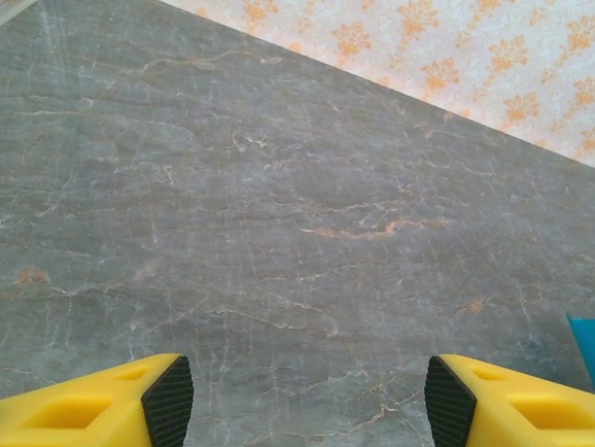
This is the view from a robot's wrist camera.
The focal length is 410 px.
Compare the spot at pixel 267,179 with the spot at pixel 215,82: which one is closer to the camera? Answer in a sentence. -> Out of the spot at pixel 267,179 and the spot at pixel 215,82, closest to the camera is the spot at pixel 267,179.
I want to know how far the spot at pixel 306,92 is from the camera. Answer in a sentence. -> The spot at pixel 306,92 is at a depth of 52.8 centimeters.
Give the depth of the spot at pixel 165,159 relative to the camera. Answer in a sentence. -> The camera depth at the spot at pixel 165,159 is 38.8 centimeters.
